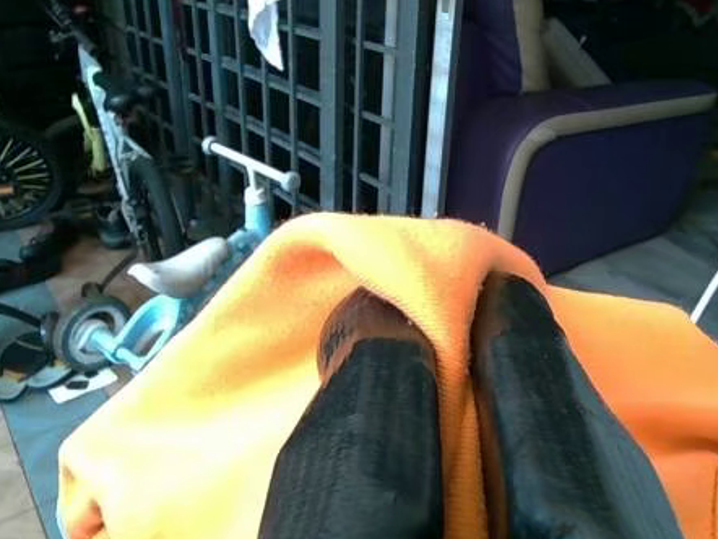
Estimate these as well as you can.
Input: Tell me the distance between the camera and point <223, 254>. Use centimeters. Format: JSON
Output: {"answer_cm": 140.2}
Input: The orange garment at <190, 419> vs point <431, 288>, which is nearer the lens? Format: JSON
Output: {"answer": "point <431, 288>"}
Input: Which is more close to camera, point <392, 344> or point <655, 359>? Format: JSON
Output: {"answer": "point <392, 344>"}
Input: Point <298, 101> and point <348, 323>: which one is nearer to the camera? Format: JSON
Output: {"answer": "point <348, 323>"}
